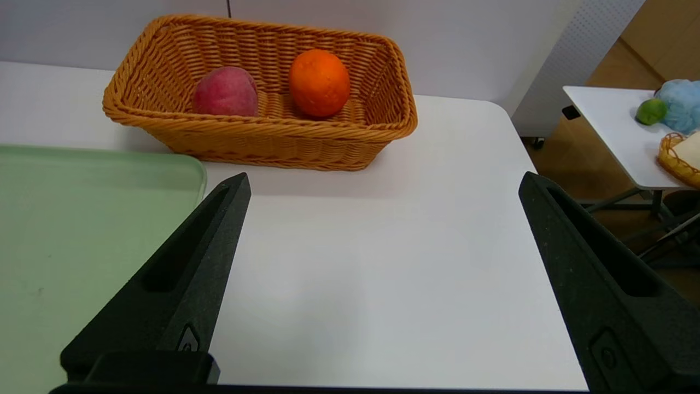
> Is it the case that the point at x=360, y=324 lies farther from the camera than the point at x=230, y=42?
no
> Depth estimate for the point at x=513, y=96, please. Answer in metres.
0.569 m
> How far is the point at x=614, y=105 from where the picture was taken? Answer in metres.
1.072 m
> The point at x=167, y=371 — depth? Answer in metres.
0.061 m
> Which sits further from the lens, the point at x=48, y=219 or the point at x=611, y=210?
the point at x=611, y=210
